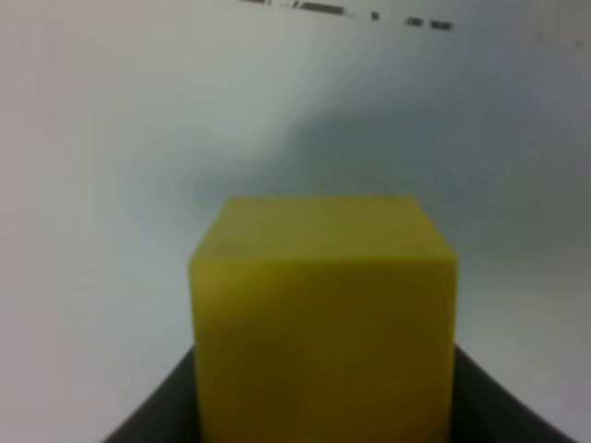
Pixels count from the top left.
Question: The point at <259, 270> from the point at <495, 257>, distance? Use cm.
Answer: 10.1 cm

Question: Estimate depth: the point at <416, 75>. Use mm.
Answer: 158 mm

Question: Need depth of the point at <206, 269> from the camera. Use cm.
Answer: 9.2 cm

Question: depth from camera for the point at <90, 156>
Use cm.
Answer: 17.0 cm

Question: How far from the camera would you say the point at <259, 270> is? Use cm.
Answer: 9.2 cm

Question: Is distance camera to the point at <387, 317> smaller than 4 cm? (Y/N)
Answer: N

